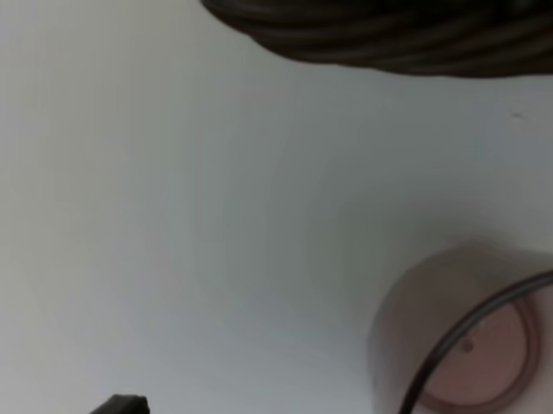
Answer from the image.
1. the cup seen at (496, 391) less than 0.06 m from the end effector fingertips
No.
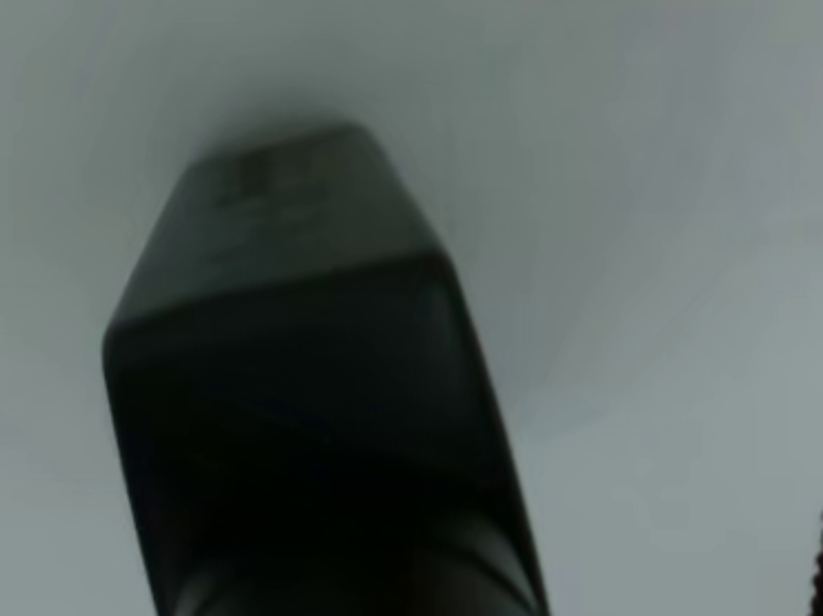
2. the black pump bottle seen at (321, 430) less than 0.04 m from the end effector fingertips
Yes.
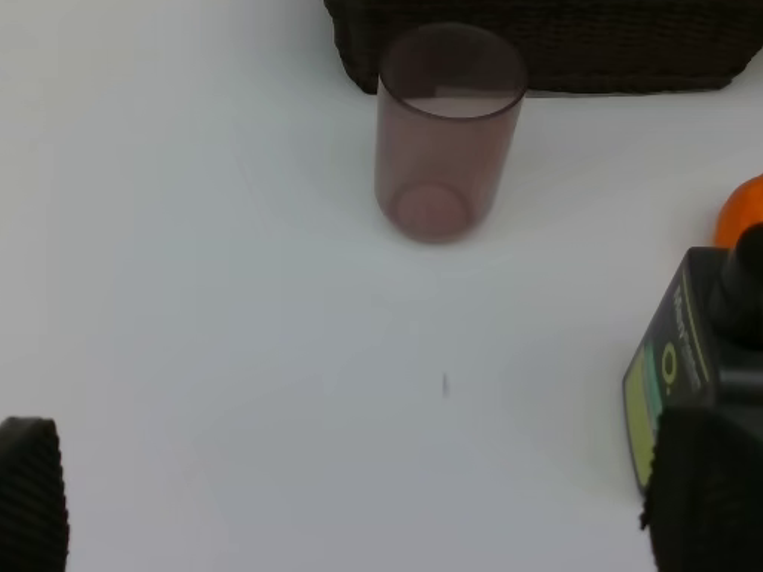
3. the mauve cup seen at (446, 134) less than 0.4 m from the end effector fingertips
Yes.
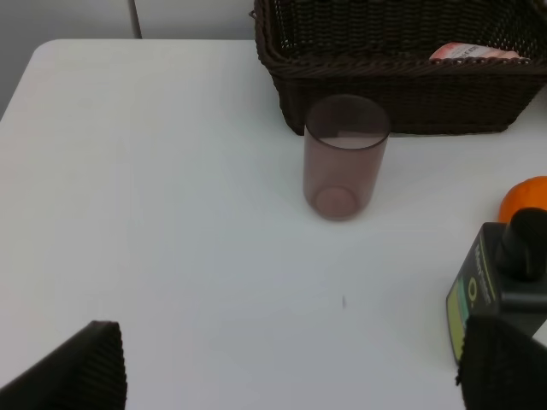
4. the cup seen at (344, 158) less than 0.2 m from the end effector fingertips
No.
